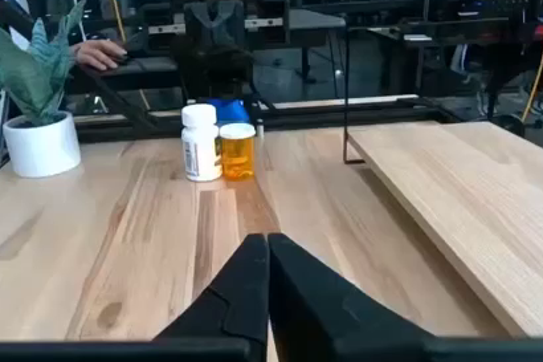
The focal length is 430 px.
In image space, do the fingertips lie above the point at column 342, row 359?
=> Yes.
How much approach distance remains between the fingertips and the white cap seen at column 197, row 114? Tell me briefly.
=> 43.3 centimeters along the approach axis.
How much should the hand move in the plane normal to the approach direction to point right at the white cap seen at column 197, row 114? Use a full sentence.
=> Move the gripper 5.3 centimeters to the left and 6.0 centimeters down.
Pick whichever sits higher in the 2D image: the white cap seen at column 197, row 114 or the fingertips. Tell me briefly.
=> The white cap seen at column 197, row 114 is higher in the 2D image.
